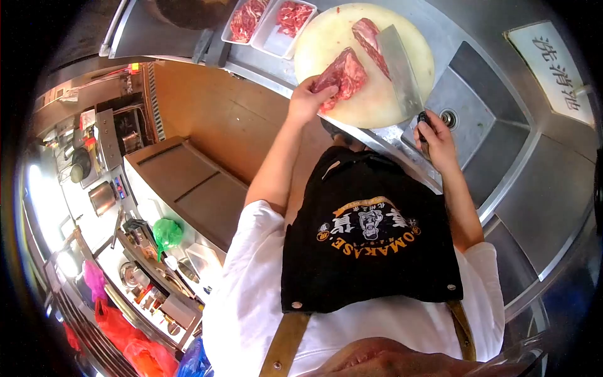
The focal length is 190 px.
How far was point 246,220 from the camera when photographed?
34.9 cm

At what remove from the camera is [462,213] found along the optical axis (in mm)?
318

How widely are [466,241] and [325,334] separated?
347 millimetres

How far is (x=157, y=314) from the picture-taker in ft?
5.642

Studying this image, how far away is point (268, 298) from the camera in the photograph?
197 mm

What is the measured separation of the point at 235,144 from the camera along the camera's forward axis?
1652 millimetres

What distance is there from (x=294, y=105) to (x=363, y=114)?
20.5cm

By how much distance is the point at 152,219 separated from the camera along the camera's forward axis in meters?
1.020

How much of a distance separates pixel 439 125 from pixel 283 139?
0.328 metres

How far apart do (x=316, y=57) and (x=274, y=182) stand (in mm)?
368

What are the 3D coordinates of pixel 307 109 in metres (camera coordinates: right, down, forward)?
(-0.020, -0.173, 0.380)

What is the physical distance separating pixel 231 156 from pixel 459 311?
188.4 centimetres

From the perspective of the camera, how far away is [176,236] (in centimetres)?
95.4

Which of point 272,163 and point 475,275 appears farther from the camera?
point 272,163

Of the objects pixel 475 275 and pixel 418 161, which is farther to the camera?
pixel 418 161

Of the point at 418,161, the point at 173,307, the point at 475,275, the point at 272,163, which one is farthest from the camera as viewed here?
the point at 173,307

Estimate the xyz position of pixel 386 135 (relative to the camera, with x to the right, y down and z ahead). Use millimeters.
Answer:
(211, -171, 537)

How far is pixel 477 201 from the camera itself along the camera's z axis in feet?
2.324

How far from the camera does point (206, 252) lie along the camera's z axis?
3.390 feet

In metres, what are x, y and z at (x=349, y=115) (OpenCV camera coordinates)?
(0.091, -0.212, 0.505)

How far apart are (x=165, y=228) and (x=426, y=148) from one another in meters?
1.345

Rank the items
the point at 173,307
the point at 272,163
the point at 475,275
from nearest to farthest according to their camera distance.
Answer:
the point at 475,275, the point at 272,163, the point at 173,307
